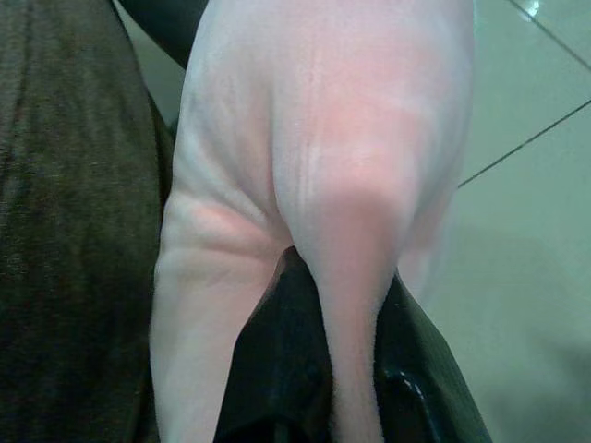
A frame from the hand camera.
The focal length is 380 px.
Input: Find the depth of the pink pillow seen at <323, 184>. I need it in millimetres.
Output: 71 mm
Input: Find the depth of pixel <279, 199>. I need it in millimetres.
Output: 82 mm
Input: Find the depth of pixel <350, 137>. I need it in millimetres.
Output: 78 mm
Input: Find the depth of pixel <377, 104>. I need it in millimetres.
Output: 83 mm
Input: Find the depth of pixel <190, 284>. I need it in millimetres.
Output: 120 mm
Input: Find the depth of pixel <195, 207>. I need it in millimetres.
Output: 127 mm
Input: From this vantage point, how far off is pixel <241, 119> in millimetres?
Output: 99 mm
